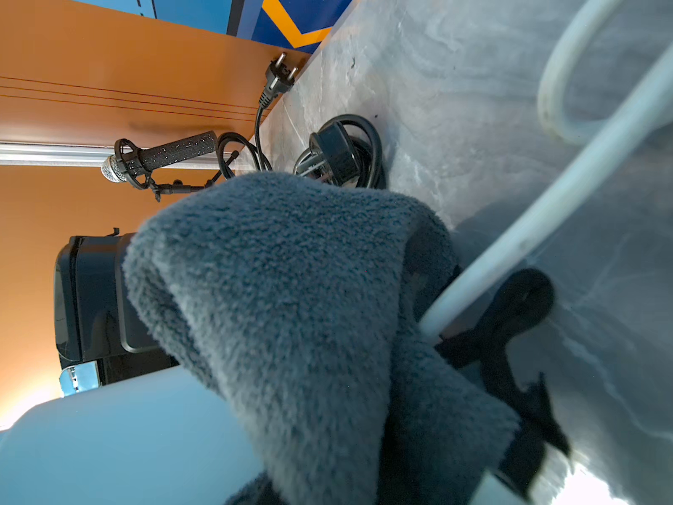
measured depth of the spot at x=167, y=127	58.8 cm
estimated depth of the spot at x=55, y=57	33.0 cm
sensor-to-spot at x=116, y=449 distance	9.1 cm
dist the spot at x=116, y=449 to the spot at x=6, y=136	87.2 cm
3D distance between the spot at x=167, y=127 and the spot at x=55, y=57	26.0 cm
the spot at x=21, y=221 vs the spot at x=6, y=136 farther	the spot at x=21, y=221
